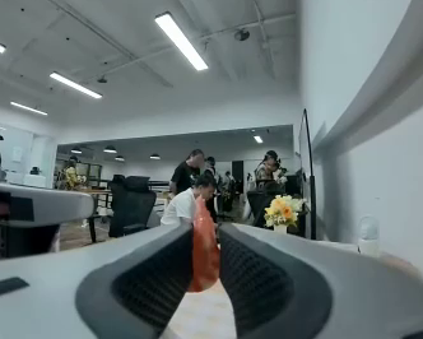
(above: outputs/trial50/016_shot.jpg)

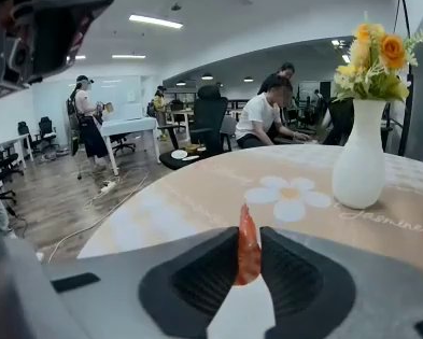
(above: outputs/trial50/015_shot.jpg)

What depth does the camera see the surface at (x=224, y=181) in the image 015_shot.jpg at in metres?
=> 0.4 metres.
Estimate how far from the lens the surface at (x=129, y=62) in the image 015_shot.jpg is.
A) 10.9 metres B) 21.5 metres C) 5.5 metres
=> C) 5.5 metres
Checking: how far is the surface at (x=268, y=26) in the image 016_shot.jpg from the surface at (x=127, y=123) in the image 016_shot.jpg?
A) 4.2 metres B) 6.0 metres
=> A) 4.2 metres
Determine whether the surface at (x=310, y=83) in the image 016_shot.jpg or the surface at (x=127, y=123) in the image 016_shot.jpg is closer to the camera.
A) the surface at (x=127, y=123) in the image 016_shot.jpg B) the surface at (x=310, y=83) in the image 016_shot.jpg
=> B) the surface at (x=310, y=83) in the image 016_shot.jpg
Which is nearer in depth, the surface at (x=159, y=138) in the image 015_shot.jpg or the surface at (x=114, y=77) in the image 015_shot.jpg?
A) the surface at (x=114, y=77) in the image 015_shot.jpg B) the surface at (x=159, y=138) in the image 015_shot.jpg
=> B) the surface at (x=159, y=138) in the image 015_shot.jpg
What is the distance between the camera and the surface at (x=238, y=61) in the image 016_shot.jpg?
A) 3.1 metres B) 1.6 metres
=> A) 3.1 metres
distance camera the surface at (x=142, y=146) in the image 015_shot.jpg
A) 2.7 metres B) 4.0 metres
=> B) 4.0 metres
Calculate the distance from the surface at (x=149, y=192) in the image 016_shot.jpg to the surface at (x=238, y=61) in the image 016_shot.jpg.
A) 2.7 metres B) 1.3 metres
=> A) 2.7 metres
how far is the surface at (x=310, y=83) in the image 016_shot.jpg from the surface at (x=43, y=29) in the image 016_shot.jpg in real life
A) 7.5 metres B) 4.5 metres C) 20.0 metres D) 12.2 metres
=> B) 4.5 metres
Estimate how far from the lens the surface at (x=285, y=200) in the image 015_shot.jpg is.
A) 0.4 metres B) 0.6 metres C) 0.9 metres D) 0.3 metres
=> D) 0.3 metres
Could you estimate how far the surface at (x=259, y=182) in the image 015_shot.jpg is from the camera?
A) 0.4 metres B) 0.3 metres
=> A) 0.4 metres
